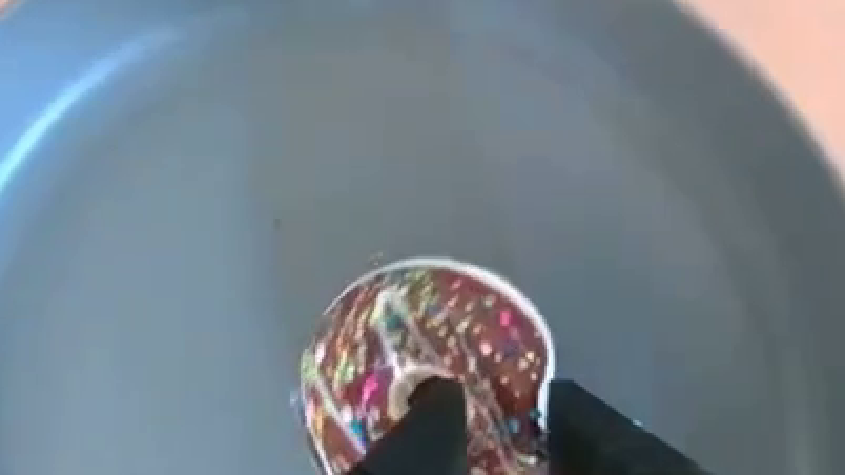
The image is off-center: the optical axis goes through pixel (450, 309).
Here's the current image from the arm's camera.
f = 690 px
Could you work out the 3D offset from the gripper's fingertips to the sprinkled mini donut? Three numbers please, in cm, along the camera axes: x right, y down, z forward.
(-1.4, -1.7, 0.1)
